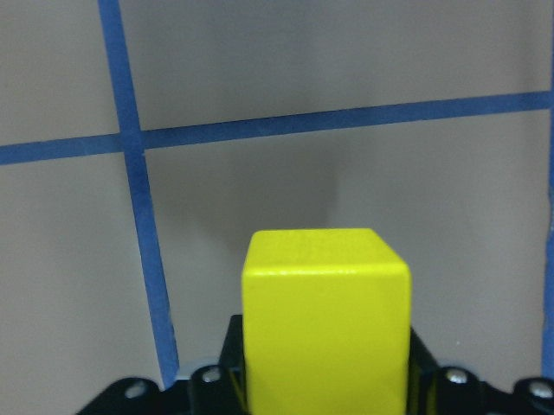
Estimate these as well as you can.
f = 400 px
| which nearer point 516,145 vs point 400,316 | point 400,316 |
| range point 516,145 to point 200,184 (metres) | 0.193 |
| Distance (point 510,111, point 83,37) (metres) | 0.251 |
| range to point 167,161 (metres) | 0.235 |
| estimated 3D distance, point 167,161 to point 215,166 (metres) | 0.028 |
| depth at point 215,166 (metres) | 0.237 |
